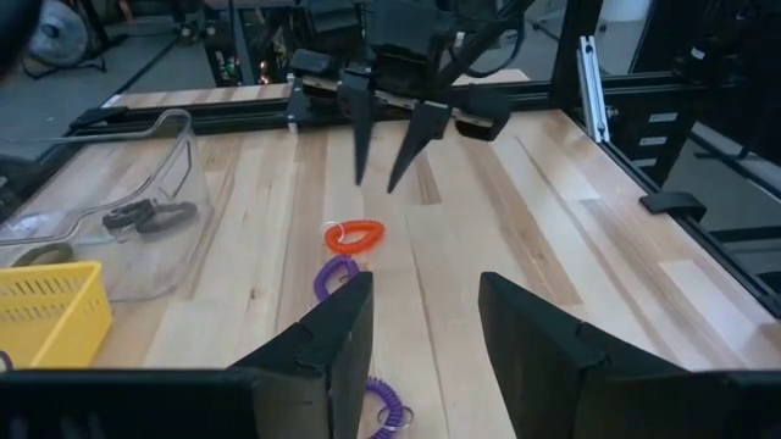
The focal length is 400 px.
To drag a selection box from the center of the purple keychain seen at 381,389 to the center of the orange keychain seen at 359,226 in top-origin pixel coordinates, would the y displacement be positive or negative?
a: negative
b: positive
a

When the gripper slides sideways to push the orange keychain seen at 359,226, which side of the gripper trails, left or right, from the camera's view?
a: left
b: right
b

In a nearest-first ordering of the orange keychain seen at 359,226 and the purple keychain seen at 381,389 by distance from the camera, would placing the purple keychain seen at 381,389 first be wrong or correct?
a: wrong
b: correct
b

